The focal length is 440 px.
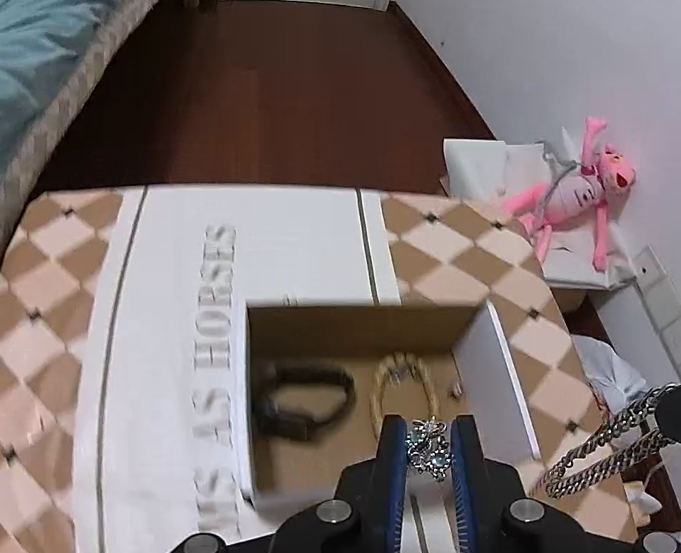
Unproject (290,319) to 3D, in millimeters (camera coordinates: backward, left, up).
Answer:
(-288, 34, -28)

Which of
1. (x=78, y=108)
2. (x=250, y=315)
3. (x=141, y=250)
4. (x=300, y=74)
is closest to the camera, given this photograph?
(x=250, y=315)

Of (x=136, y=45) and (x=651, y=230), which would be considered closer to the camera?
(x=651, y=230)

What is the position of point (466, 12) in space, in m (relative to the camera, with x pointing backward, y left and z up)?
(-1.399, -0.427, 1.035)

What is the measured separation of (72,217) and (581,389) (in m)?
0.528

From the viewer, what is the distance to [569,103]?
945 millimetres

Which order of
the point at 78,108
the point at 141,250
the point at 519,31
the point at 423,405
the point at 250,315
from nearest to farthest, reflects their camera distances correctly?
the point at 250,315 < the point at 423,405 < the point at 141,250 < the point at 78,108 < the point at 519,31

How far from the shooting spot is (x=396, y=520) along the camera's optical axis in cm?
7.7

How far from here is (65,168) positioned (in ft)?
3.370

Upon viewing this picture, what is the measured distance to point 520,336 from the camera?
377mm

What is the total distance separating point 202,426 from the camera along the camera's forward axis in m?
0.286

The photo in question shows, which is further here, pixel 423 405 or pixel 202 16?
pixel 202 16

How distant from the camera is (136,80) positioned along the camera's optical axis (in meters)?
1.336

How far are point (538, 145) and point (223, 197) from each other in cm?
88.1

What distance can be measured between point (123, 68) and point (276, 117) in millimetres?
724

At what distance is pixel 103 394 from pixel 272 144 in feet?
3.390

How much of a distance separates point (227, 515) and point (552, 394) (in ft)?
0.949

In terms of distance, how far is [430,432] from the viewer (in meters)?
0.128

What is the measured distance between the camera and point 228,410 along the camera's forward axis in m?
0.296

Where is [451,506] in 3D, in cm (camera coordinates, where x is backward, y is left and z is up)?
(-27.4, -7.5, -16.7)

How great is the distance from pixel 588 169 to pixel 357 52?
4.125 feet

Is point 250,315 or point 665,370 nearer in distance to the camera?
point 250,315

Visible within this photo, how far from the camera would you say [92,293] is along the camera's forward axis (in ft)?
1.091
